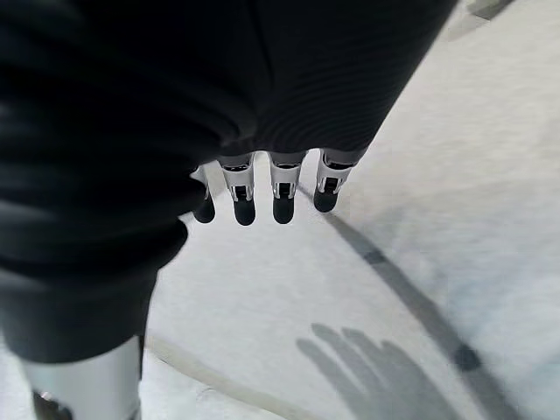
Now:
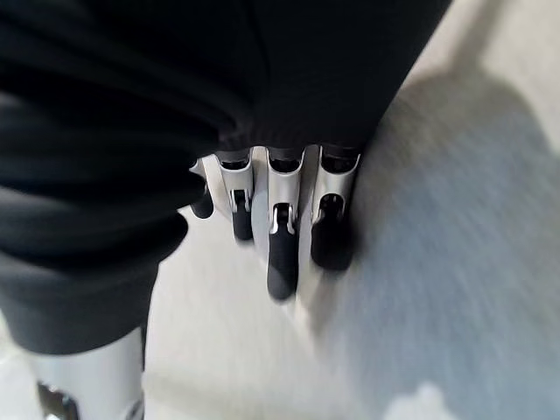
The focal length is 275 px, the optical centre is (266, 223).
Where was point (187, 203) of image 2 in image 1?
on the gripper
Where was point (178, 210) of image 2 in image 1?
on the gripper
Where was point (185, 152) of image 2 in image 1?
on the gripper
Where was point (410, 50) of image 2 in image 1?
on the gripper
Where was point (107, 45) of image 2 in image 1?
on the gripper
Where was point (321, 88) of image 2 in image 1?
on the gripper
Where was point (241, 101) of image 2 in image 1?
on the gripper
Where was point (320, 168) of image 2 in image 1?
on the gripper
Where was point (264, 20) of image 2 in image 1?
on the gripper
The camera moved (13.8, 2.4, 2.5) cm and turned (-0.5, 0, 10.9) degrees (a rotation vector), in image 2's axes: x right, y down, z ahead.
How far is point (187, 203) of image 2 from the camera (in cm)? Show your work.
Same point in image 1: it moves with the camera, so can't triangulate
Depth by eye ≈ 6.7 cm
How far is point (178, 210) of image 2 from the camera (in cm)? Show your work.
Same point in image 1: it moves with the camera, so can't triangulate
Depth by eye ≈ 6.7 cm
